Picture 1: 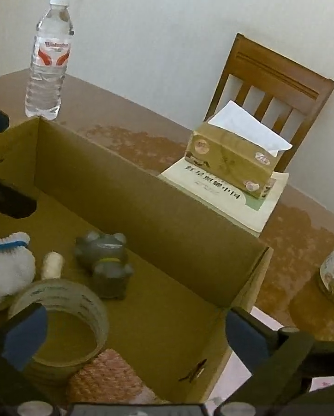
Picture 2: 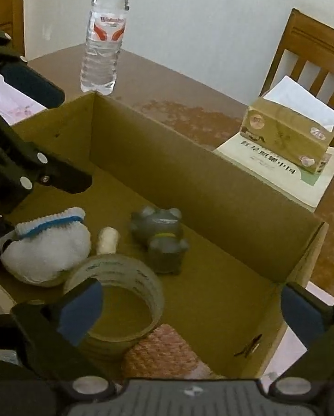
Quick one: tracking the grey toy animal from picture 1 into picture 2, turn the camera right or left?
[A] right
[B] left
[A] right
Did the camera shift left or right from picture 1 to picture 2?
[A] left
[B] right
[A] left
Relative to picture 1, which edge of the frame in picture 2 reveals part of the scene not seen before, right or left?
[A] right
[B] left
[B] left
